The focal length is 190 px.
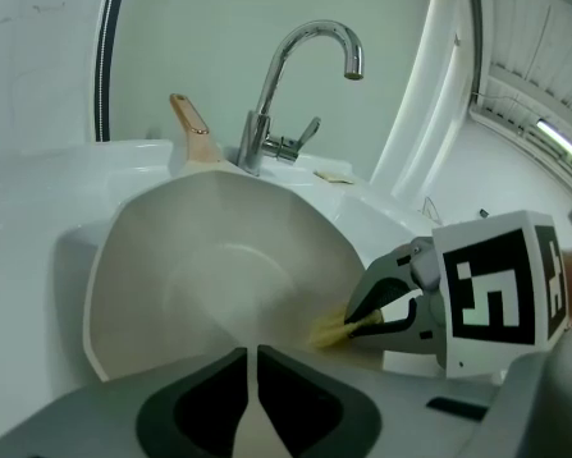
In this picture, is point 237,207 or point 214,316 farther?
point 237,207

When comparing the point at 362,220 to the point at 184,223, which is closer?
the point at 184,223

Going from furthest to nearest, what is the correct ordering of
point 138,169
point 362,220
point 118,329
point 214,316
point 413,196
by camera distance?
point 413,196
point 362,220
point 138,169
point 214,316
point 118,329

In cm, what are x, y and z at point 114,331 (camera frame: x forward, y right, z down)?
(9.2, -11.9, 7.1)

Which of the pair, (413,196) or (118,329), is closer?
(118,329)

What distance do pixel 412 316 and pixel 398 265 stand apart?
46mm

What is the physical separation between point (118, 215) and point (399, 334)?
0.27 m

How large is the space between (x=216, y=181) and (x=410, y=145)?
1.50 meters

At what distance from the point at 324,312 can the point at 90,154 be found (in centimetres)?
39.5

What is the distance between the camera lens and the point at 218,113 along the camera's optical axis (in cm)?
43.3

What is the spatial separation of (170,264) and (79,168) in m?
0.19

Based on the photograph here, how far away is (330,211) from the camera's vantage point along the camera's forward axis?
0.54 m

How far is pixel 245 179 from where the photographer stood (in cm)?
25.2

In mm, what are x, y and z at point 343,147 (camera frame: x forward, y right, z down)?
(931, 287, -399)

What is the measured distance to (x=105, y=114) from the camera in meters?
0.26

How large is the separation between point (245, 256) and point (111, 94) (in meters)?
0.42

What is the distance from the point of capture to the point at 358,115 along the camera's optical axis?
0.88 meters

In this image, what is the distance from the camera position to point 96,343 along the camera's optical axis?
70 mm

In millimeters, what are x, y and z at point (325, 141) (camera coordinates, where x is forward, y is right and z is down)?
(809, 174, -373)

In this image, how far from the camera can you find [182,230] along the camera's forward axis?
0.21 m

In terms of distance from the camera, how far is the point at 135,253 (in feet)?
0.48

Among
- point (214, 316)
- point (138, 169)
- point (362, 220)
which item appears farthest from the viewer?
point (362, 220)

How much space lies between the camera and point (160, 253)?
0.18 meters
